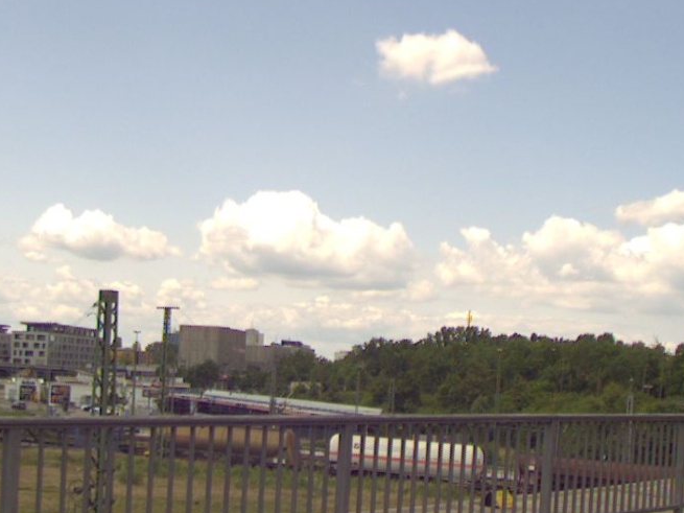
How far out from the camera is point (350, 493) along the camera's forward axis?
6538 millimetres

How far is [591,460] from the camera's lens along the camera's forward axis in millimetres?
8698

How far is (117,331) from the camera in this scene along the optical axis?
26.0m

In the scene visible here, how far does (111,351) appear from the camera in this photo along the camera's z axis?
2579cm

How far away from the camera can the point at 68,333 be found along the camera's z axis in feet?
79.7

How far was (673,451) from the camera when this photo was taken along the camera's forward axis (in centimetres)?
980

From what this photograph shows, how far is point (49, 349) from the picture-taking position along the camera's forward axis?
2347 centimetres

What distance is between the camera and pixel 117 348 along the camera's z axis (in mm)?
26015

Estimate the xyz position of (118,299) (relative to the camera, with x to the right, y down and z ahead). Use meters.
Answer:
(-5.70, 1.04, 26.11)

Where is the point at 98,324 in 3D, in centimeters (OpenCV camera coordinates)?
(-614, 164, 2578)

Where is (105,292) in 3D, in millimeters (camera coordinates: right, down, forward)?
(-5981, 854, 25903)

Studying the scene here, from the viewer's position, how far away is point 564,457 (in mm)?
8326
